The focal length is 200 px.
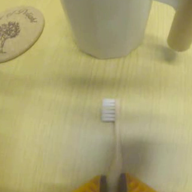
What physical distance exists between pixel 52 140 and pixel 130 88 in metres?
0.09

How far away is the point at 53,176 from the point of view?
0.15m

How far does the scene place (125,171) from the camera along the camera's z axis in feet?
0.49

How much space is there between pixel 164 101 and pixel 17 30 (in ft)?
0.63

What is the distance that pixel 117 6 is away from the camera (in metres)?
0.12

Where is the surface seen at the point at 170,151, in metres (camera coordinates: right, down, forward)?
(0.064, 0.055, 0.150)

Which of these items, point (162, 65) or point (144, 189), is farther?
point (162, 65)

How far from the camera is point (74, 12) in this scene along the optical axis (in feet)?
0.42

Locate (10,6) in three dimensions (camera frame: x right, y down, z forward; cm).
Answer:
(-12.6, -14.4, 22.9)

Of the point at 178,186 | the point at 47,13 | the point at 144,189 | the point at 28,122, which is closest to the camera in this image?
the point at 144,189

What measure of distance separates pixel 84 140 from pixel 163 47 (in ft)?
0.42

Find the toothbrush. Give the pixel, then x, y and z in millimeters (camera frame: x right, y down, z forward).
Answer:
(110, 110), at (12, 15, 165)

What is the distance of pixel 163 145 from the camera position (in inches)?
5.99

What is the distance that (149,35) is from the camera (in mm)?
188

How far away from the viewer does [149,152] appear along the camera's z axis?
0.15 metres

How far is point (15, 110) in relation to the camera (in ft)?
0.57

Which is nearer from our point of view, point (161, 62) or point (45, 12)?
point (161, 62)

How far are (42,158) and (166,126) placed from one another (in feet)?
0.37
